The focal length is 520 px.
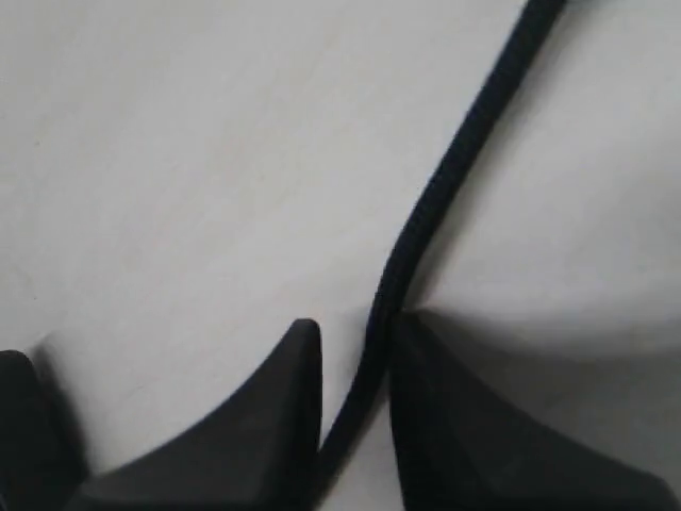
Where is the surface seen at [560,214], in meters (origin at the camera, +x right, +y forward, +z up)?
(0.040, 0.095, 0.004)

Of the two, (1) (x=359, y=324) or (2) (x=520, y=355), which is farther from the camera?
(1) (x=359, y=324)

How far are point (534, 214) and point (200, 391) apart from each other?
10.9 cm

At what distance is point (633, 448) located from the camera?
0.294 ft

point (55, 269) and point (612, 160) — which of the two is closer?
point (612, 160)

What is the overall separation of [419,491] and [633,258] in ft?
0.17

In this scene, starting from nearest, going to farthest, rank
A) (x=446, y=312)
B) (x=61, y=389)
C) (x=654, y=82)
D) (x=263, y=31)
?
(x=654, y=82) → (x=446, y=312) → (x=263, y=31) → (x=61, y=389)

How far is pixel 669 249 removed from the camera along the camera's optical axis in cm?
8.5

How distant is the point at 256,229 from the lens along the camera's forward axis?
0.14 m

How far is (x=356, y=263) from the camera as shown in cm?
12.2

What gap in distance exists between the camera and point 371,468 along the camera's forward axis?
0.12m

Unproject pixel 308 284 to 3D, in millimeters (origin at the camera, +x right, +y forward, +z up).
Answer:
(-8, 131, -12)

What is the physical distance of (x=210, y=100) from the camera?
0.15 meters

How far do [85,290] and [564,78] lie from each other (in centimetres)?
17.5

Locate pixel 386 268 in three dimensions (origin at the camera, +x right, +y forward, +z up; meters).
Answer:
(0.010, 0.115, -0.007)

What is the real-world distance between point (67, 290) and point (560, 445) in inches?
7.52

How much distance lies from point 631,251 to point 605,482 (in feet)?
0.15

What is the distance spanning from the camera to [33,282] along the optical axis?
22.0 centimetres

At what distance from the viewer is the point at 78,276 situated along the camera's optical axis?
199 mm

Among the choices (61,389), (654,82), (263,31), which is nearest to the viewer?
(654,82)

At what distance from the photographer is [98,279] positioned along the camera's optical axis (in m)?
0.19

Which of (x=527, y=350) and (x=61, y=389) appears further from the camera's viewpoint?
(x=61, y=389)

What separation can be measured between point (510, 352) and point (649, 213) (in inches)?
1.38
